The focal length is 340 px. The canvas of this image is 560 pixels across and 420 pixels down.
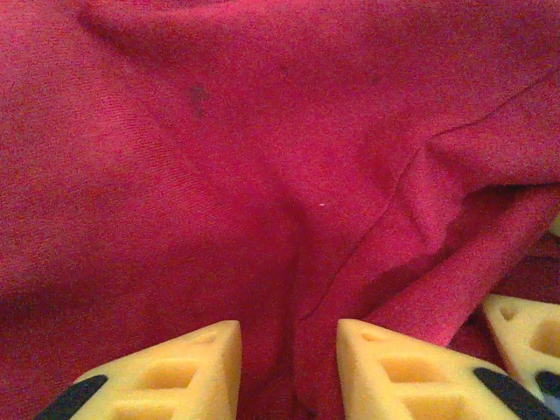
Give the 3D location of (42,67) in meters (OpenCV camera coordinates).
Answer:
(-0.067, -0.040, 0.094)

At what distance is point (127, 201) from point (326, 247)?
62mm

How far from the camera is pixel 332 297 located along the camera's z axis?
10.8 centimetres

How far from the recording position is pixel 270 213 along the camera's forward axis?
11.0 cm

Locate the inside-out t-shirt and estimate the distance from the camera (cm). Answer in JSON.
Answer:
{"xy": [263, 175], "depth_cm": 10.8}

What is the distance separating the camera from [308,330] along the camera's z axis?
0.108m

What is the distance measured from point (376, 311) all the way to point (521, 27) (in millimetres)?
97

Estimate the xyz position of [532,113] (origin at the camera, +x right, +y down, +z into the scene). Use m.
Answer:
(0.080, -0.031, 0.108)

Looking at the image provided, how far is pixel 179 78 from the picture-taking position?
0.345ft

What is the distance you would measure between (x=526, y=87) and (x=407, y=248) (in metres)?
0.064

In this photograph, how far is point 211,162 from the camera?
0.349ft

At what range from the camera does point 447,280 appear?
3.88 inches

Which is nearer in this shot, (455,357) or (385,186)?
(455,357)

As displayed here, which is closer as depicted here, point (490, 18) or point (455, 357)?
point (455, 357)

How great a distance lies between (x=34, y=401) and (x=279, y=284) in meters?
0.078

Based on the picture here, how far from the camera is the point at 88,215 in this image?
0.094 m

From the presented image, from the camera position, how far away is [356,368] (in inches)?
2.85
